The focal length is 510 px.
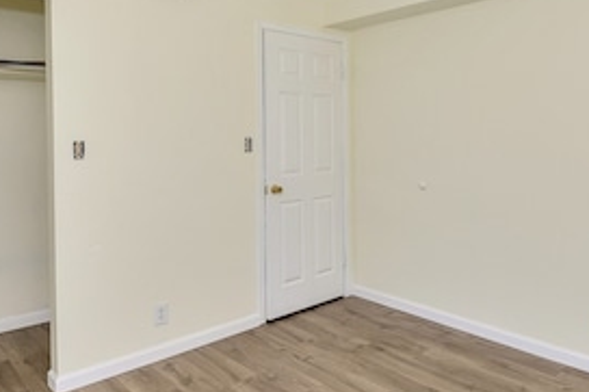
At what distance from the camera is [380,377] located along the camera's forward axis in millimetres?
2968

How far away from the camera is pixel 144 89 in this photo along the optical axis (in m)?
3.14

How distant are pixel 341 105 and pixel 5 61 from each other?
238cm

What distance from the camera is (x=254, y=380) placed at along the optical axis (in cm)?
301

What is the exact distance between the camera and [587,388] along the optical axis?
8.93ft

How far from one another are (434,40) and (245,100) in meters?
1.42

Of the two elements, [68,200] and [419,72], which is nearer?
[68,200]

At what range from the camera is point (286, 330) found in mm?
3715

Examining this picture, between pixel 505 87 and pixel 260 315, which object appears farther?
pixel 260 315

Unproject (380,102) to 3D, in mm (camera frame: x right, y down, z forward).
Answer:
(707, -759, 3999)

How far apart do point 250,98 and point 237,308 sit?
149cm

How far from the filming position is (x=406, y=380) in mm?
2931

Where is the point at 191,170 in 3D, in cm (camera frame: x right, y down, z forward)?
(-65, -18, 339)

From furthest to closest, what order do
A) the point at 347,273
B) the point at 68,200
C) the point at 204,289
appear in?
1. the point at 347,273
2. the point at 204,289
3. the point at 68,200

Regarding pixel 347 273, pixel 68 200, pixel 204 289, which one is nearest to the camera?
pixel 68 200

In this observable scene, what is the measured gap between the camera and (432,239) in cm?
371

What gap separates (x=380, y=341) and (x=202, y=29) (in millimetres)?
2388

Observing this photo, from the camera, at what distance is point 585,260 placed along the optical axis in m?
2.87

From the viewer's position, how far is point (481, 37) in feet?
10.7

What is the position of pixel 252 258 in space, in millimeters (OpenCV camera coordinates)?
(-280, 438, 3747)

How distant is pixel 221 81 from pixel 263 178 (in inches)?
29.6

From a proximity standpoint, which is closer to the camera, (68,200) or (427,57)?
(68,200)

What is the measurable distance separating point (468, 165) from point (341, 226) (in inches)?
49.7
